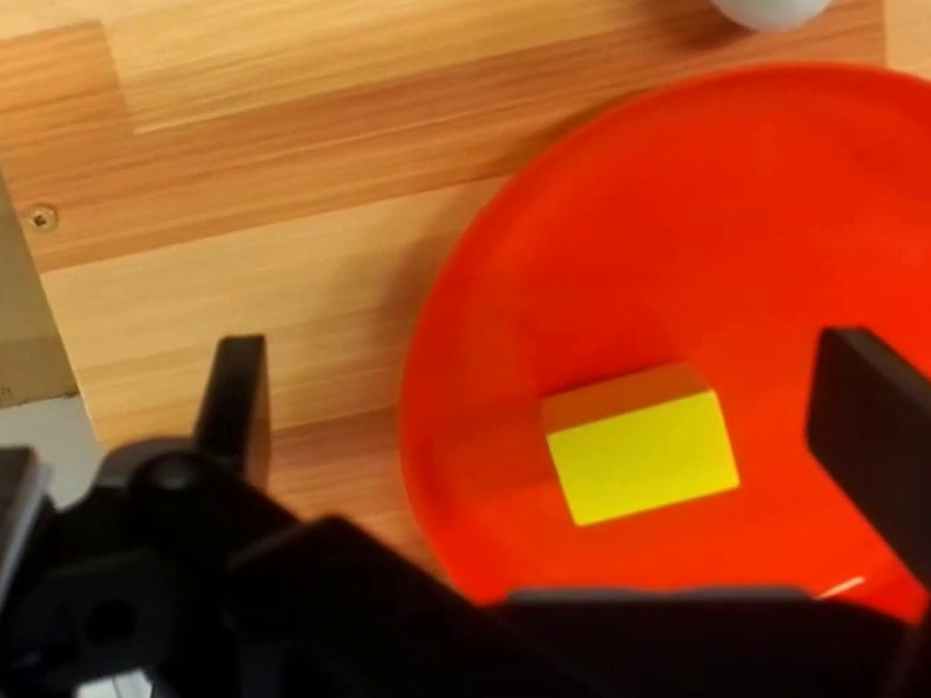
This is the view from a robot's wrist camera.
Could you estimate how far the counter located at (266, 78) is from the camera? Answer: The estimated depth of the counter from the camera is 9.9 inches.
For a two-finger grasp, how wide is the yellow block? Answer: From the image, the width of the yellow block is estimated at 1.7 inches.
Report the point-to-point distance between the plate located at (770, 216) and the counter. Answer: The vector from the plate to the counter has a length of 5.3 inches.
